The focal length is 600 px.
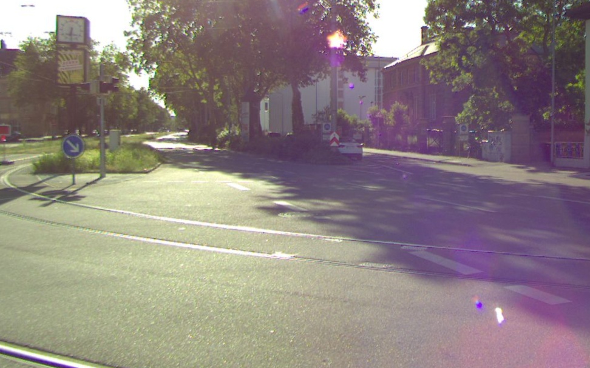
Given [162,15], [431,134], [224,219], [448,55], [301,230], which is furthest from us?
[162,15]

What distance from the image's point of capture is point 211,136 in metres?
66.9

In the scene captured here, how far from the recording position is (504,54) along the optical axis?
30.2 m

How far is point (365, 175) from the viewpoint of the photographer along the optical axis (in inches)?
816

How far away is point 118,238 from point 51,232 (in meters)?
1.16

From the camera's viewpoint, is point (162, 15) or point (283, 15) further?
point (162, 15)

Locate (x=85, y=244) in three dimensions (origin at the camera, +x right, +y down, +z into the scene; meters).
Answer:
(-2.57, 0.71, 8.10)

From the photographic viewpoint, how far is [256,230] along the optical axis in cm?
904

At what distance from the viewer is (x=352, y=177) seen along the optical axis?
1924cm

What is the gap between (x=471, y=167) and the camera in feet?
88.4

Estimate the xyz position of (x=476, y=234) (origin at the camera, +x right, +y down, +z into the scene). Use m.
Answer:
(2.61, 0.70, 8.44)

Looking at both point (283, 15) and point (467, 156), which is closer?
point (467, 156)

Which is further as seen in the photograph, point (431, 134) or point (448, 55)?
point (431, 134)

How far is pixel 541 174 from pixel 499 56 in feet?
35.0

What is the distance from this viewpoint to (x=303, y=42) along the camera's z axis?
38372 millimetres

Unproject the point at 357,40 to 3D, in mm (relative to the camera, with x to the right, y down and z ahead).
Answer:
(4224, -9285, 39893)

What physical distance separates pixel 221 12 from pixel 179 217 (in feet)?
166

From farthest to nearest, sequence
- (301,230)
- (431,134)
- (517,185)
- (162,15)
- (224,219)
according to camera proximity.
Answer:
(162,15) → (431,134) → (517,185) → (224,219) → (301,230)

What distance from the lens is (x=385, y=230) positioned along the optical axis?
350 inches

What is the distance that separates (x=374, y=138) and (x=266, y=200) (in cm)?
4676

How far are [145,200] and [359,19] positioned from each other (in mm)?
25484

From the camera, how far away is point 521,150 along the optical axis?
31.1 meters

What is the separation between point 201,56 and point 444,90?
24.7 m
